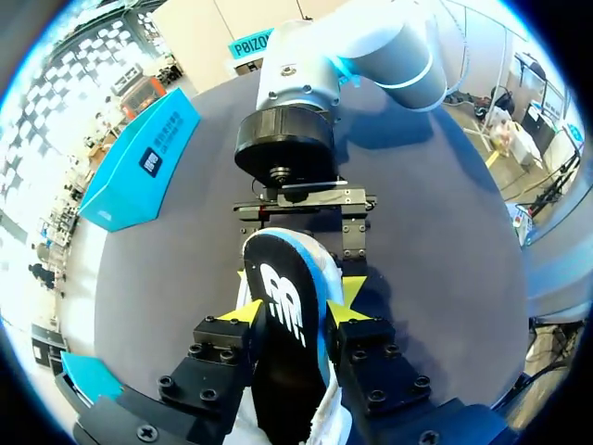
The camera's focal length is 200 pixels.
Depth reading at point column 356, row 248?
15.5 centimetres
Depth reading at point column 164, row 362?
20.5 centimetres
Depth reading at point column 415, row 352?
14.6 centimetres
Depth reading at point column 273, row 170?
12.7 centimetres
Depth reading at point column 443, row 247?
18.4 centimetres
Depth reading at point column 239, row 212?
18.7 centimetres
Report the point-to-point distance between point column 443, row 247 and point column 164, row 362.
43.3 centimetres
